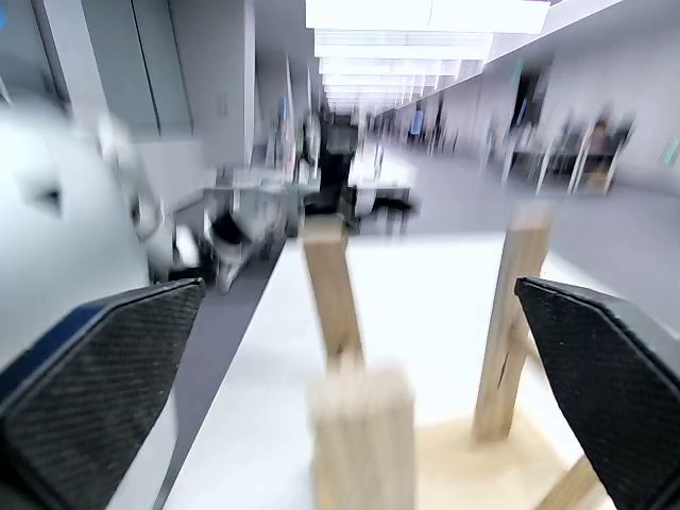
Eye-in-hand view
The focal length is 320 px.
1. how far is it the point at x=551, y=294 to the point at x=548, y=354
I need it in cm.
Roughly 1.6 centimeters.
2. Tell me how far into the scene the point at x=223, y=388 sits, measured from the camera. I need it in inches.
Roughly 16.3 inches.
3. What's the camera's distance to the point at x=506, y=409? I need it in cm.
Roughly 31.7 centimeters.
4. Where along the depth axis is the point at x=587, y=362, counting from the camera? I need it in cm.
Roughly 7.0 centimeters.
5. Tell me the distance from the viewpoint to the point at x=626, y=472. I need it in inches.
Roughly 2.4 inches.
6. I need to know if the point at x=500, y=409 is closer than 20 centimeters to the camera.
No.
